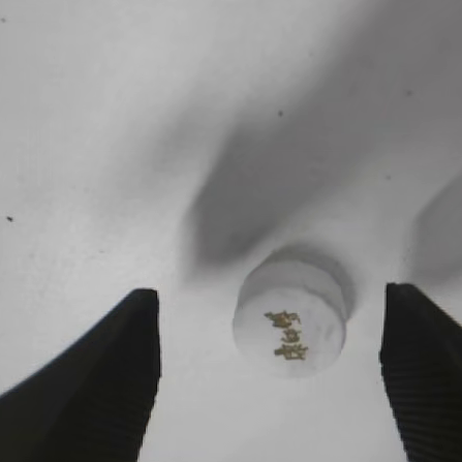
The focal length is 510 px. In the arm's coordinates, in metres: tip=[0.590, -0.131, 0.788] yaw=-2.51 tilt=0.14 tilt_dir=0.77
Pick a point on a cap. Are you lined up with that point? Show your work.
Cap: pixel (289, 326)
Spot straight below the gripper: (272, 322)
Error right in the image ≈ 0.004 m
Error up in the image ≈ -0.001 m
Image right, in the arm's axes = (cos(yaw), sin(yaw)) = (cos(-2.51), sin(-2.51)) = (-0.807, -0.590)
Image up, in the arm's axes = (-sin(yaw), cos(yaw)) = (0.590, -0.807)
Move = error right × image right + error up × image up = 0.004 × (-0.807, -0.590) + (-0.001) × (0.590, -0.807) = (-0.004, -0.002) m
New position = tip + move = (0.590, -0.131) + (-0.004, -0.002) = (0.586, -0.133) m
Distance to move = √((-0.004)² + (-0.002)²) = 0.004 m
Lined up (within 0.02 m)? 0.004 < 0.02, so yes
